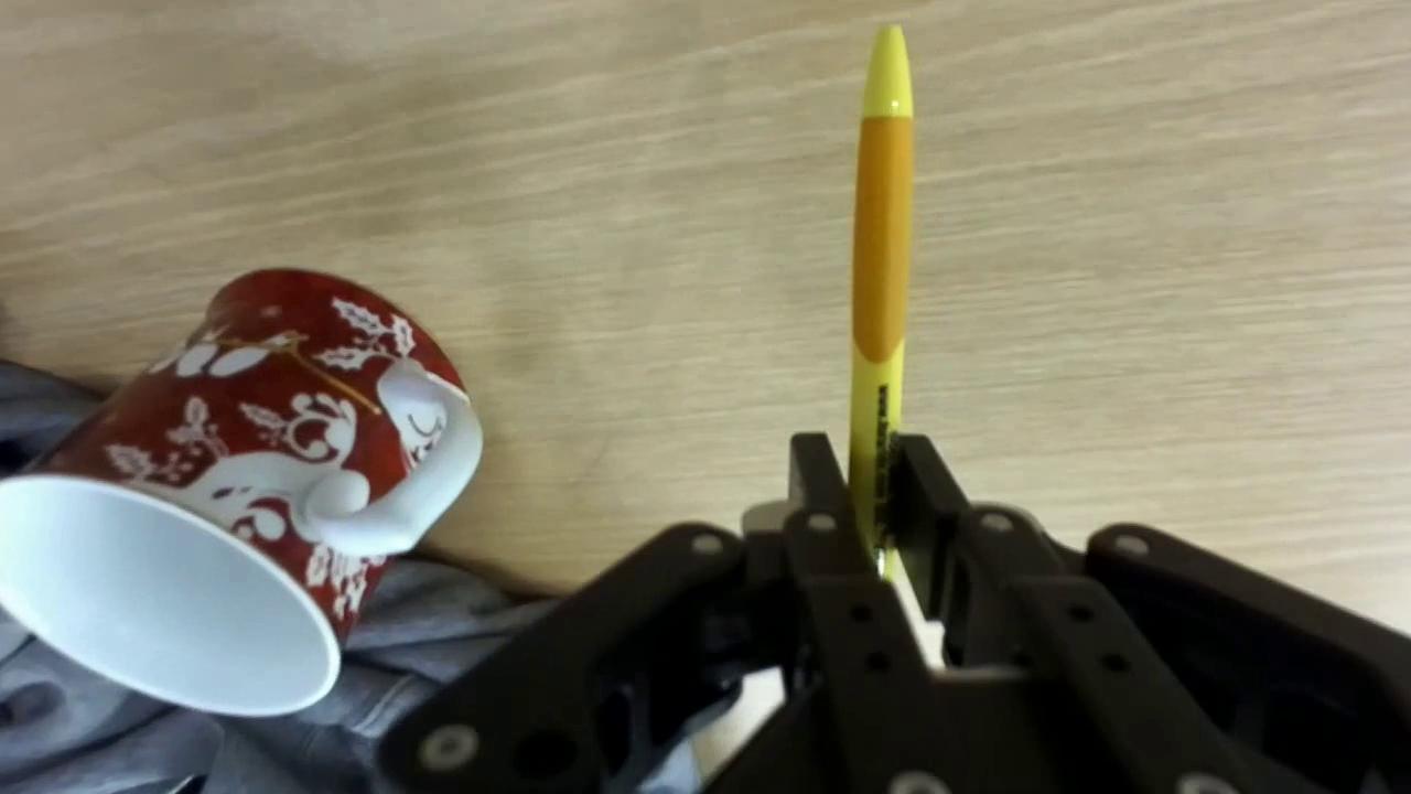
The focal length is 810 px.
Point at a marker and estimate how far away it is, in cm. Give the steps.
Position in the image: (882, 236)
Edges: (851, 301), (906, 303)
Apparent size = √((906 − 851)² + (303 − 301)²) = 55 px
Physical size ≈ 1.0 cm
Distance = focal length × physical size / apparent size = 810 × 1.0 / 55 = 14.7 cm
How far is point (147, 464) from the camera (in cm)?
17.6
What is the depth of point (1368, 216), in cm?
19.2
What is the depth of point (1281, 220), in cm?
19.5
